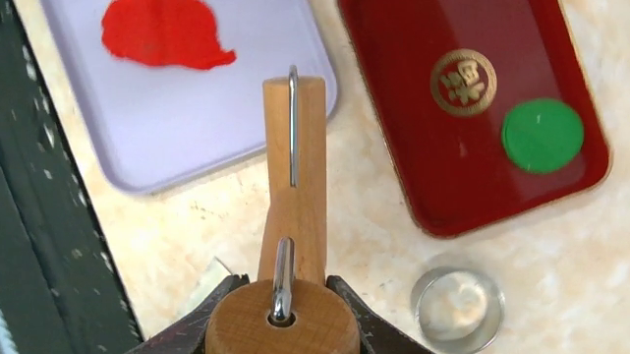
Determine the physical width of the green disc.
Approximately 66 millimeters
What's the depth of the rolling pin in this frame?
Approximately 75 millimeters
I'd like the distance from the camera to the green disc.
Approximately 352 millimeters
